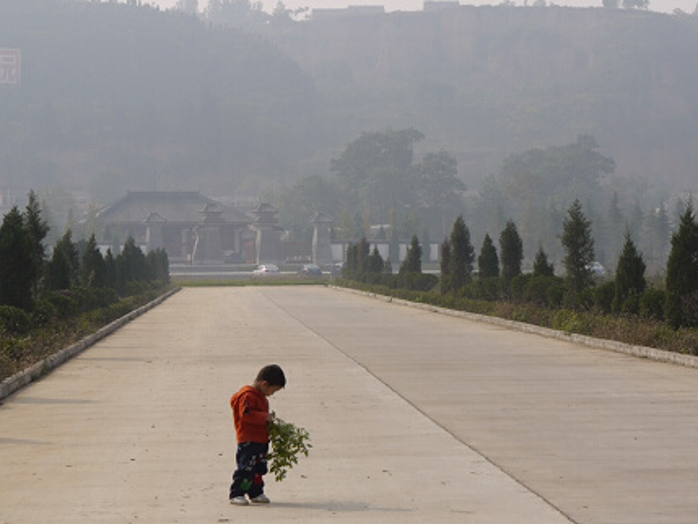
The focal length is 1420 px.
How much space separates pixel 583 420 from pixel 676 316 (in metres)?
12.4

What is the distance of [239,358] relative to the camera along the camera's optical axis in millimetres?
25238

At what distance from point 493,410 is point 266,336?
16917mm

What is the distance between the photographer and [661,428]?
14.3 metres

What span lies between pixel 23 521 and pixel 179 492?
57.0 inches

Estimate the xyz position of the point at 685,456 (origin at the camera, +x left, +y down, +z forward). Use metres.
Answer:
(-2.92, 1.68, 12.22)

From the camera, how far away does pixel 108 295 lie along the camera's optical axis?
4654 cm

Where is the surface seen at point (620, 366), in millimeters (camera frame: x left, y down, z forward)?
(-4374, 1690, 22777)

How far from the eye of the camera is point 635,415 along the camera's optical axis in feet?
50.9

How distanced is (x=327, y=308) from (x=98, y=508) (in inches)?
1628

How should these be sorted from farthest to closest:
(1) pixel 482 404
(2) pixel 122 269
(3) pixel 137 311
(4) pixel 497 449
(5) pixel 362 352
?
1. (2) pixel 122 269
2. (3) pixel 137 311
3. (5) pixel 362 352
4. (1) pixel 482 404
5. (4) pixel 497 449

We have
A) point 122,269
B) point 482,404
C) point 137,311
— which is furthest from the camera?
point 122,269

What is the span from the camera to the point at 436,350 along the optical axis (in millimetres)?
27118

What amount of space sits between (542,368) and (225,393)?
603 centimetres

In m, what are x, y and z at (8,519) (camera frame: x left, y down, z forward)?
(2.29, 1.74, 9.65)

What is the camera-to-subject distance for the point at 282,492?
35.1 feet

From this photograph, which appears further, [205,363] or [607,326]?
[607,326]

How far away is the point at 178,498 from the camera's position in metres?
10.4

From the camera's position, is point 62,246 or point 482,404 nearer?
point 482,404

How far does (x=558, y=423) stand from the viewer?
14.8 m

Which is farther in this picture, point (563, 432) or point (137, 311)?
point (137, 311)

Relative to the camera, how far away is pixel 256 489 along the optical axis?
10124 mm

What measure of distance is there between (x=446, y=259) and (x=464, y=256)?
233cm
